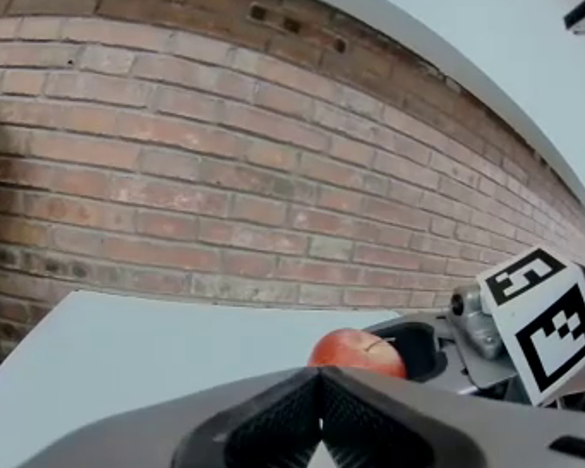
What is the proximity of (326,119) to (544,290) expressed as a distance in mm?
534

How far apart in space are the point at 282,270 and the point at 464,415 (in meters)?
0.537

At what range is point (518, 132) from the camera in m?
0.703

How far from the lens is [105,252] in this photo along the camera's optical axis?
18.40 inches

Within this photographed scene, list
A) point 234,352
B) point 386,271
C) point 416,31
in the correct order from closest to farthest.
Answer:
point 234,352, point 416,31, point 386,271

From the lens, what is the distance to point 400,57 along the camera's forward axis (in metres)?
0.568

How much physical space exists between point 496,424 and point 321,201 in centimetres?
55.2

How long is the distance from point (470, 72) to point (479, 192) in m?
0.407

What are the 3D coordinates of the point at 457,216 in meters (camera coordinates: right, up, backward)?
(0.525, 0.061, -0.735)

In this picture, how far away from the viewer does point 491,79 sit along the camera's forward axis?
506 mm

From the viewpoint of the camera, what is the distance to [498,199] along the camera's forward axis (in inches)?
31.25

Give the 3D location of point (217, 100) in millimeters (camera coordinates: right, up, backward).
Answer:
(-151, 264, -481)

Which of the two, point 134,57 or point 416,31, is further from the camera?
point 416,31

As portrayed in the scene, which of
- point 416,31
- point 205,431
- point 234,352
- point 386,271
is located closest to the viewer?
point 205,431

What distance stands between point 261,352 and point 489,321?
37.3cm

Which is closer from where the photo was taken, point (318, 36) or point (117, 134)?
point (117, 134)

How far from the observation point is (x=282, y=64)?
1.638 ft

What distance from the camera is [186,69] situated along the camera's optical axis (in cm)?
45.0

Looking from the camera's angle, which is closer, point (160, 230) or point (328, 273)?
point (160, 230)

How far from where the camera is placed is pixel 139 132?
0.450m

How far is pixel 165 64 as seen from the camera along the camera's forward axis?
1.431 feet

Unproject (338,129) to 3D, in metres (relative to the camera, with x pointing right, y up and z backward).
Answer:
(0.102, 0.240, -0.566)

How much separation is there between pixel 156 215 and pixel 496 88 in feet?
2.900
